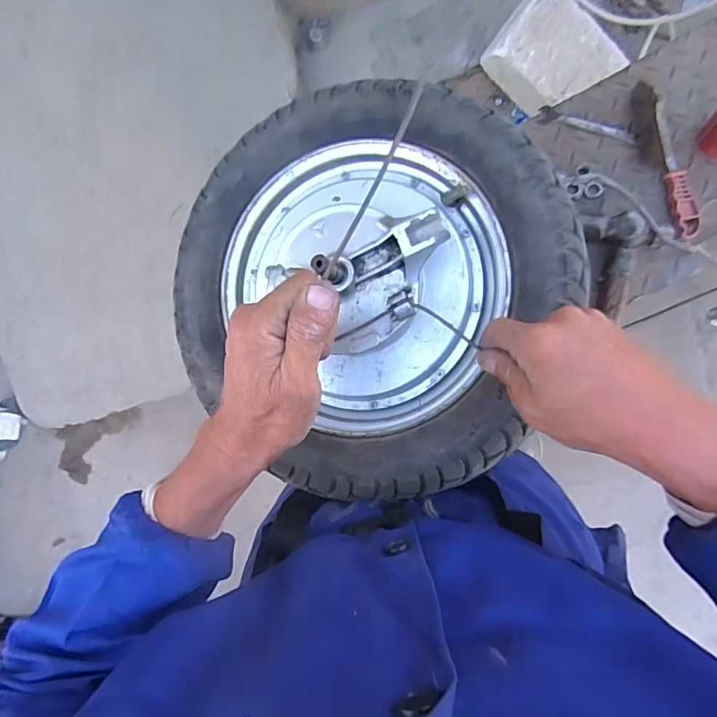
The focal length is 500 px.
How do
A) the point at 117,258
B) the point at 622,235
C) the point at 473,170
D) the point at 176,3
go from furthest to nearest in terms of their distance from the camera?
the point at 117,258, the point at 176,3, the point at 622,235, the point at 473,170

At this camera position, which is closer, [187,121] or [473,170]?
[473,170]

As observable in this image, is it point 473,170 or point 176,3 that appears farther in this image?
point 176,3

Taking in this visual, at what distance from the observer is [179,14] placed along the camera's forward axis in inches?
54.42

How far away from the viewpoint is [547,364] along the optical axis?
12.26 inches

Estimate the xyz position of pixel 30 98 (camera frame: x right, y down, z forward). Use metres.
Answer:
(-0.951, -0.753, 1.454)

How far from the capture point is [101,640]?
1.054ft

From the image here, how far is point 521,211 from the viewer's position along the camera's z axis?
0.419m

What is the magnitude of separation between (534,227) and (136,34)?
1.498 meters

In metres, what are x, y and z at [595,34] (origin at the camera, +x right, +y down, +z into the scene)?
(0.592, -0.810, 1.255)

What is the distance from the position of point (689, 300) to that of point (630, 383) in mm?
1393

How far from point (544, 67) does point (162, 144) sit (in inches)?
42.01

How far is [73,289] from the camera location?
5.280 ft

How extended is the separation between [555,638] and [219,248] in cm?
42.2

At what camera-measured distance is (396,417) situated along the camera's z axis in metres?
0.461

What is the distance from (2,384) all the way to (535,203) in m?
1.974

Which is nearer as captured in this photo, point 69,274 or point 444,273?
point 444,273

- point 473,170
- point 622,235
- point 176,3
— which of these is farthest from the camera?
point 176,3

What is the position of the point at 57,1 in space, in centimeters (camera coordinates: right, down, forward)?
(-84.7, -100.4, 141.3)

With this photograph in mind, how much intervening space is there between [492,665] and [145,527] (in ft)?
0.724

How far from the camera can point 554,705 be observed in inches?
8.44

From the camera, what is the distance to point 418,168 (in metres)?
0.458

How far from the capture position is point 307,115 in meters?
0.470
